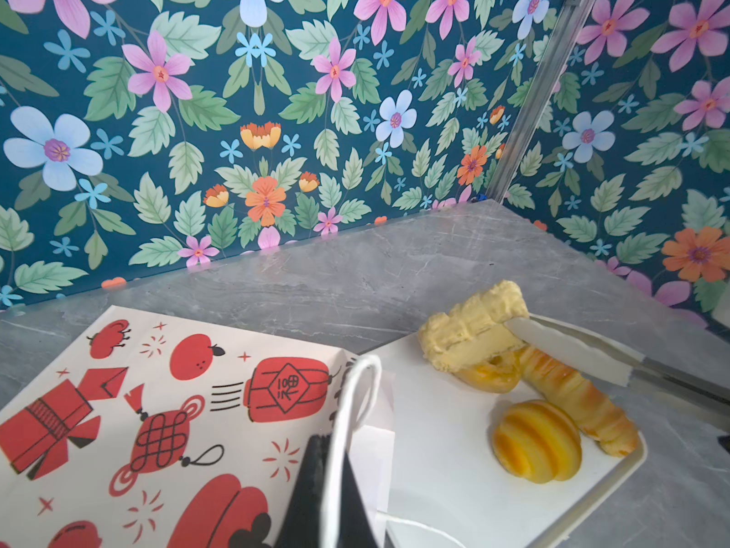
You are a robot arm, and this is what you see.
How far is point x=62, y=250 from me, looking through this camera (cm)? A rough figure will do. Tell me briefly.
Looking through the camera, point x=62, y=250 is about 37 cm away.
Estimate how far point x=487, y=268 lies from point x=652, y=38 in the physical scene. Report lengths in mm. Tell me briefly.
Taking depth into account, point x=652, y=38 and point x=487, y=268 are 426 mm apart.
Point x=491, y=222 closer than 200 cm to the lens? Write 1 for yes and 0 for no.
1
